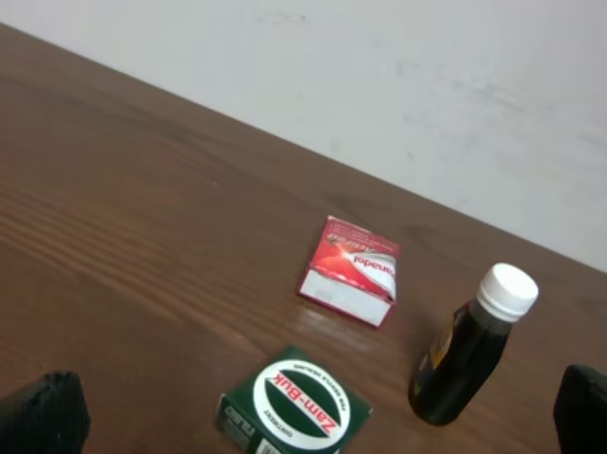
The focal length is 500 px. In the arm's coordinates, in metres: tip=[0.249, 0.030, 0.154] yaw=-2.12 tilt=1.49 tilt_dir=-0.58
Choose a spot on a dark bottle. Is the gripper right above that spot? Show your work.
Dark bottle: pixel (456, 364)
Spot straight below the gripper: below the picture
Gap right in the picture ≈ 0.136 m
Gap up in the picture ≈ 0.146 m
Picture right, in the arm's axes = (cos(yaw), sin(yaw)) = (cos(-2.12), sin(-2.12)) = (-0.522, -0.853)
Picture up, in the arm's axes = (-sin(yaw), cos(yaw)) = (0.853, -0.522)
Move = gap right × picture right + gap up × picture up = 0.136 × (-0.522, -0.853) + 0.146 × (0.853, -0.522) = (0.054, -0.192) m
New position = tip + move = (0.249, 0.030) + (0.054, -0.192) = (0.303, -0.162) m
Length of the move = √(0.054² + (-0.192)²) = 0.199 m
Lined up (within 0.02 m)? 0.199 ≥ 0.02, so no
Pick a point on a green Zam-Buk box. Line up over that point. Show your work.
Green Zam-Buk box: pixel (291, 415)
Spot straight below the gripper: below the picture
Gap right in the picture ≈ 0.040 m
Gap up in the picture ≈ 0.103 m
Picture right, in the arm's axes = (cos(yaw), sin(yaw)) = (cos(-2.12), sin(-2.12)) = (-0.522, -0.853)
Picture up, in the arm's axes = (-sin(yaw), cos(yaw)) = (0.853, -0.522)
Move = gap right × picture right + gap up × picture up = 0.040 × (-0.522, -0.853) + 0.103 × (0.853, -0.522) = (0.067, -0.088) m
New position = tip + move = (0.249, 0.030) + (0.067, -0.088) = (0.316, -0.058) m
Length of the move = √(0.067² + (-0.088)²) = 0.111 m
Lined up already (within 0.02 m)? 0.111 ≥ 0.02, so no
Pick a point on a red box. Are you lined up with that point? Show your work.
Red box: pixel (347, 283)
Spot straight below the gripper: below the picture
Gap right in the picture ≈ 0.079 m
Gap up in the picture ≈ 0.224 m
Picture right, in the arm's axes = (cos(yaw), sin(yaw)) = (cos(-2.12), sin(-2.12)) = (-0.522, -0.853)
Picture up, in the arm's axes = (-sin(yaw), cos(yaw)) = (0.853, -0.522)
Move = gap right × picture right + gap up × picture up = 0.079 × (-0.522, -0.853) + 0.224 × (0.853, -0.522) = (0.150, -0.184) m
New position = tip + move = (0.249, 0.030) + (0.150, -0.184) = (0.399, -0.154) m
Length of the move = √(0.150² + (-0.184)²) = 0.237 m
Lined up (within 0.02 m)? 0.237 ≥ 0.02, so no
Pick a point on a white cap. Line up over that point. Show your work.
White cap: pixel (508, 288)
Spot straight below the gripper: below the picture
Gap right in the picture ≈ 0.138 m
Gap up in the picture ≈ 0.152 m
Picture right, in the arm's axes = (cos(yaw), sin(yaw)) = (cos(-2.12), sin(-2.12)) = (-0.522, -0.853)
Picture up, in the arm's axes = (-sin(yaw), cos(yaw)) = (0.853, -0.522)
Move = gap right × picture right + gap up × picture up = 0.138 × (-0.522, -0.853) + 0.152 × (0.853, -0.522) = (0.058, -0.197) m
New position = tip + move = (0.249, 0.030) + (0.058, -0.197) = (0.307, -0.167) m
Length of the move = √(0.058² + (-0.197)²) = 0.205 m
Lined up already (within 0.02 m)? 0.205 ≥ 0.02, so no
